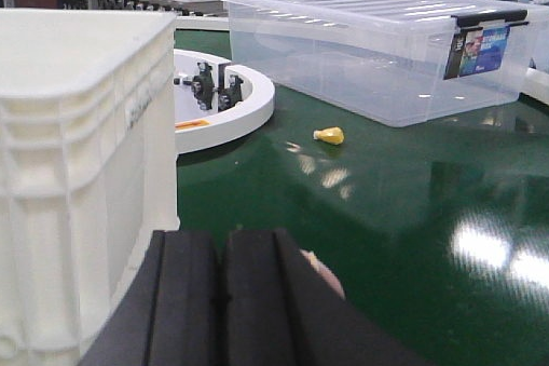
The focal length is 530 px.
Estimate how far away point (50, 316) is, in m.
0.29
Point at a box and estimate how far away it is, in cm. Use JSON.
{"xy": [392, 56], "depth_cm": 84.1}
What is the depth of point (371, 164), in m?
0.73
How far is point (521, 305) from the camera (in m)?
0.45
